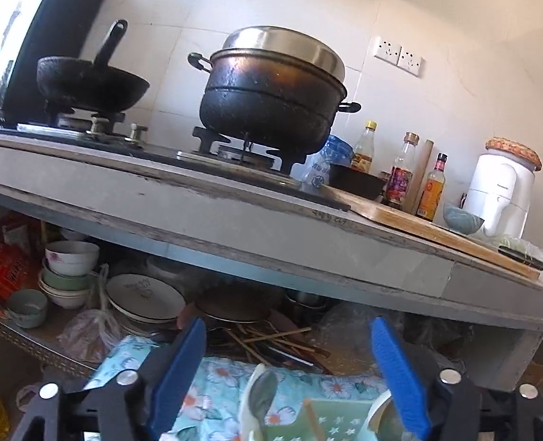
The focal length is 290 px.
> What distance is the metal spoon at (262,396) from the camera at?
As far as I can tell, the metal spoon at (262,396) is 22.1 centimeters from the camera.
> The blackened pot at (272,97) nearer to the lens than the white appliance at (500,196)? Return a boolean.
true
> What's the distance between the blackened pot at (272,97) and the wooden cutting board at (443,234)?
The distance from the blackened pot at (272,97) to the wooden cutting board at (443,234) is 34.1 centimeters.
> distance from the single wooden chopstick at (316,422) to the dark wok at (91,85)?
The distance from the single wooden chopstick at (316,422) to the dark wok at (91,85) is 63.9 centimeters.
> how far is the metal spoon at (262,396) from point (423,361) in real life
The distance of point (423,361) from the metal spoon at (262,396) is about 18.8 centimeters.
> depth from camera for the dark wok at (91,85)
From the lens, the dark wok at (91,85) is about 44.5 centimeters away.
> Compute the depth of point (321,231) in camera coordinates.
Point (321,231) appears at a camera distance of 32.0 centimeters.
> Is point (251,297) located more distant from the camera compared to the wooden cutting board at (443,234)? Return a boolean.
true
